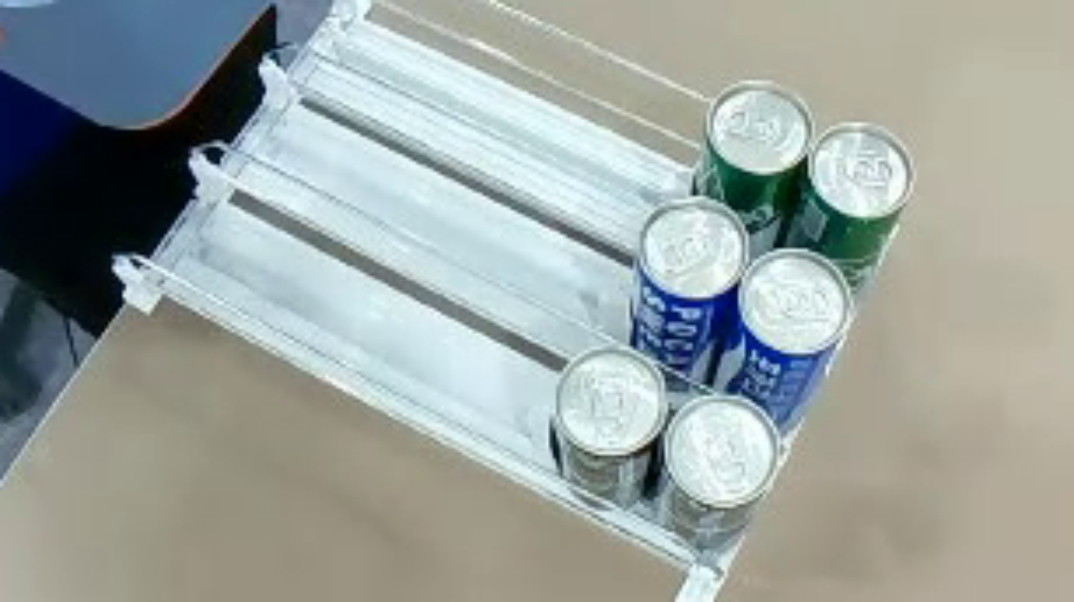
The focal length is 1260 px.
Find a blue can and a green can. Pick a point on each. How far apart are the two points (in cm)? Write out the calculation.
Blue can: pixel (792, 302), depth ≈ 55.9 cm
Green can: pixel (862, 166), depth ≈ 58.4 cm
Difference across the image ≈ 7.6 cm
Depth difference = 58.4 - 55.9 = 2.5 cm
Straight-line distance = √(difference across the image² + depth difference²) = √(7.6² + 2.5²) = 8.0 cm
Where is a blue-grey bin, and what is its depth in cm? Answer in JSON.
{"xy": [117, 22], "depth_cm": 45.5}
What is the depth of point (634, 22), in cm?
78.2
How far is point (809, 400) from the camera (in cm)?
63.0
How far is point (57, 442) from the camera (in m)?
0.69
